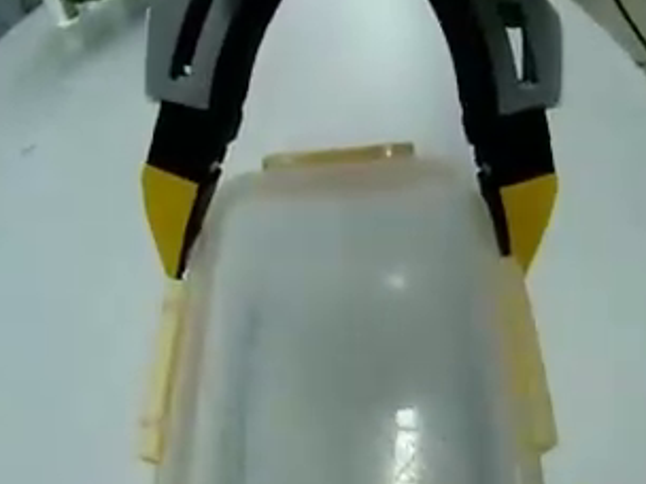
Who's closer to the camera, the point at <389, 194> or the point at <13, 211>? The point at <389, 194>.
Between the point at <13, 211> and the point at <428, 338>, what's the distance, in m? Approximately 0.356m.
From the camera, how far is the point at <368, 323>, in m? Approximately 0.178m.
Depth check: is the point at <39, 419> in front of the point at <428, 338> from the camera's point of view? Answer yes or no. No.
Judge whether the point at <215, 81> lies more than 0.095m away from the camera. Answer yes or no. Yes.
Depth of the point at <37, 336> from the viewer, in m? Approximately 0.237m.
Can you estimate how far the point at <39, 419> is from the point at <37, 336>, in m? Approximately 0.057m.
